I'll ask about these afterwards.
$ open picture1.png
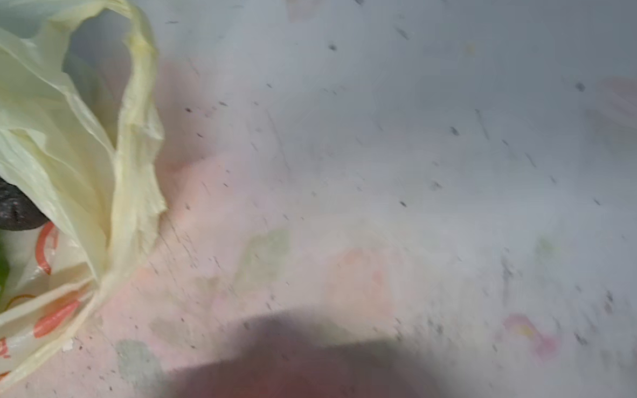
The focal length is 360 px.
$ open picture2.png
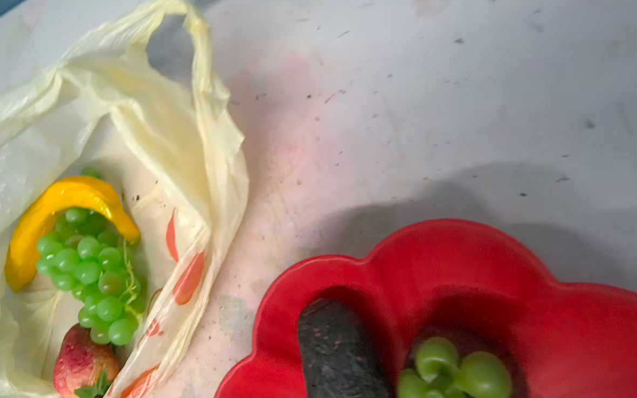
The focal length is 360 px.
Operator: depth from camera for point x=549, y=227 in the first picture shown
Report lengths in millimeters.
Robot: Roughly 225 millimetres
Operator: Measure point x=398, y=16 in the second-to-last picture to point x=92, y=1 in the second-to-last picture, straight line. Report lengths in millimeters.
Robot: Roughly 190 millimetres
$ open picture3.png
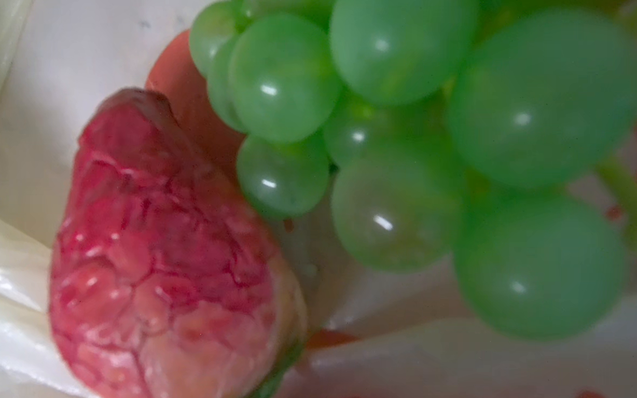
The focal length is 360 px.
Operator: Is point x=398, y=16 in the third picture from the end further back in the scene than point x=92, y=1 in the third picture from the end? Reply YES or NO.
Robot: YES
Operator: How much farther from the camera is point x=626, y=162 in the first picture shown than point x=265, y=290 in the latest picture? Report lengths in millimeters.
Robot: 159 millimetres
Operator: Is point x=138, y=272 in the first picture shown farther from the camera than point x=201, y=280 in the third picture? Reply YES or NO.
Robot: YES
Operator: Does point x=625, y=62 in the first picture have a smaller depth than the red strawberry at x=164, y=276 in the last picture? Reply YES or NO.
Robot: NO
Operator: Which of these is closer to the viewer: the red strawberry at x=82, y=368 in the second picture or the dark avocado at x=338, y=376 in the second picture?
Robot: The dark avocado
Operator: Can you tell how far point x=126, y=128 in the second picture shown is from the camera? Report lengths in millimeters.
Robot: Roughly 215 millimetres
